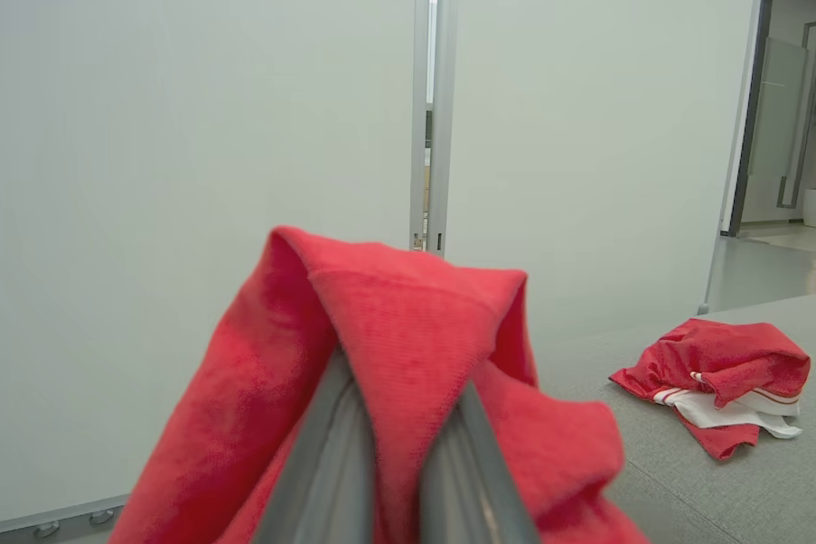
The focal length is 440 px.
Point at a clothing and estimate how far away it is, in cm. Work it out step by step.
Position in the image: (725, 371)
Opposite edges: (688, 427), (767, 323)
Apparent size = sqrt((767 - 688)^2 + (427 - 323)^2) = 131 px
Actual size ≈ 14.3 cm
Distance from the camera = focal length * actual size / apparent size = 440 * 14.3 / 131 = 48.0 cm
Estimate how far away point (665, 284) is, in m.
1.224
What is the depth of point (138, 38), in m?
0.622
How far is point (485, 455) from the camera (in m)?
0.062
